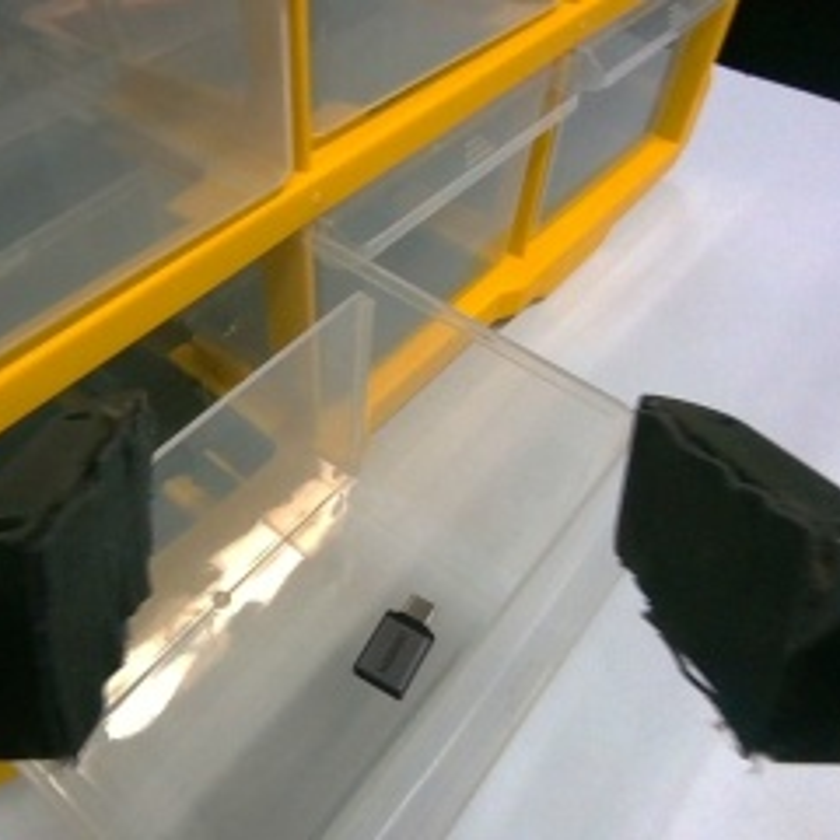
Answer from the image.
By my estimate, the small dark adapter is 19 centimeters from the camera.
